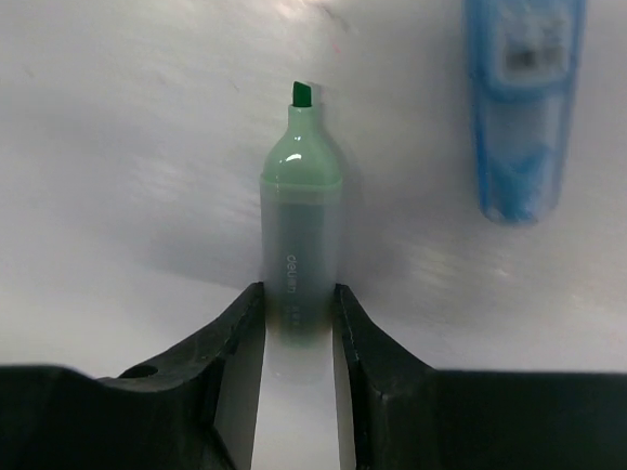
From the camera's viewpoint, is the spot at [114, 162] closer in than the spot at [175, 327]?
yes
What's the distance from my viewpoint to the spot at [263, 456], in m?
0.188 m
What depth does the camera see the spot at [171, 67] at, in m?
0.122 m
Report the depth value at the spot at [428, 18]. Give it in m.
0.109 m
